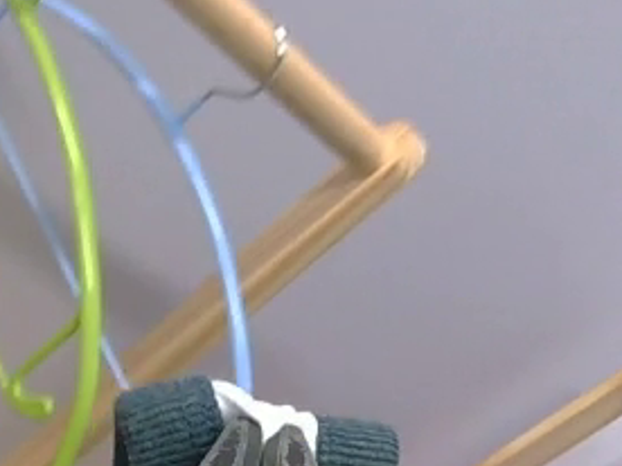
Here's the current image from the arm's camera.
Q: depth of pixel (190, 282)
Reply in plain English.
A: The distance from the camera to pixel (190, 282) is 0.803 metres.
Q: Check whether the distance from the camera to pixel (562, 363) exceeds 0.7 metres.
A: yes
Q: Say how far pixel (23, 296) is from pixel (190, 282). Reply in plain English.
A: Measured point to point, pixel (23, 296) and pixel (190, 282) are 0.148 metres apart.
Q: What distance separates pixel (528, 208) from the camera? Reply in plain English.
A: From the lens, pixel (528, 208) is about 0.821 metres away.
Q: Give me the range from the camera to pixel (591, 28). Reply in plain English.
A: Relative to the camera, pixel (591, 28) sits at a depth of 0.730 metres.
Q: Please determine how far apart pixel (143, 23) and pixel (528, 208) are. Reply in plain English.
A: Straight-line distance, pixel (143, 23) to pixel (528, 208): 0.381 metres.
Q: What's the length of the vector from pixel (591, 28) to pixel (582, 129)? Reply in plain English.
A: Taking depth into account, pixel (591, 28) and pixel (582, 129) are 0.092 metres apart.
